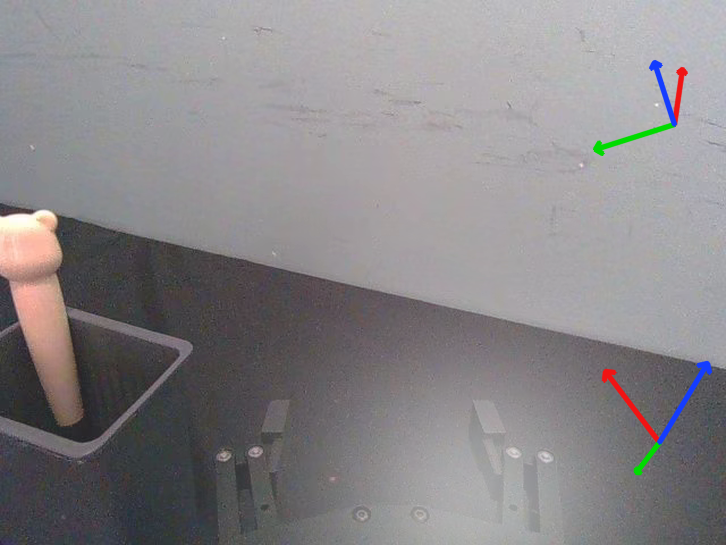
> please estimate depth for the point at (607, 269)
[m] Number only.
0.390
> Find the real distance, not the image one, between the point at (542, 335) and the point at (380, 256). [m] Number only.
0.165
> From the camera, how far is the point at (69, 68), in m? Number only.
0.431
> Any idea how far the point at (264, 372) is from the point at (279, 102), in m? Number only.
0.235
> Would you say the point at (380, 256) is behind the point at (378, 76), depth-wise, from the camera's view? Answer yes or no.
yes
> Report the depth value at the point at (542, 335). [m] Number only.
0.397
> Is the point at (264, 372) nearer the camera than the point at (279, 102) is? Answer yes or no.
yes
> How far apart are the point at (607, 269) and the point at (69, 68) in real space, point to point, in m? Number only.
0.539
